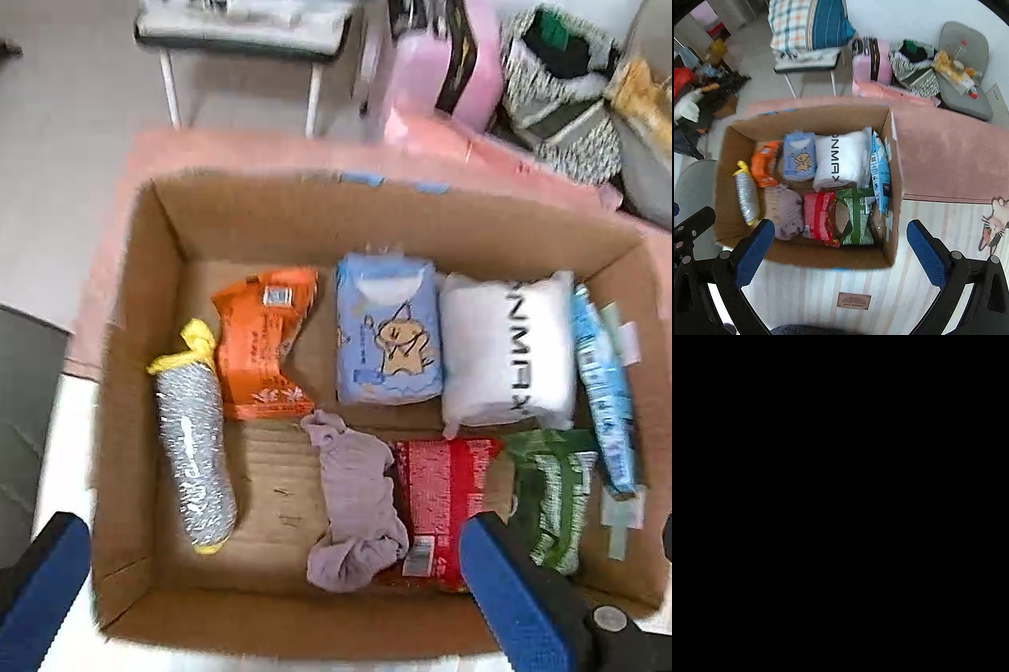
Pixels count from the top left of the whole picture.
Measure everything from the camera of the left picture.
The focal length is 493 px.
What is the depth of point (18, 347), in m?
0.373
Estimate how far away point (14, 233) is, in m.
1.244
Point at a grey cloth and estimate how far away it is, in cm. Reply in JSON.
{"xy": [352, 503], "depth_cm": 30.9}
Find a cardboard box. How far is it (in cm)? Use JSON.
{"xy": [141, 392], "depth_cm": 30.2}
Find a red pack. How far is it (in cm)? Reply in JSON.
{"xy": [437, 495], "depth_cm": 30.7}
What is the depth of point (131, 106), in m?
1.326
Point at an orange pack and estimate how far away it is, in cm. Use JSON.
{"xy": [260, 343], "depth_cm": 31.8}
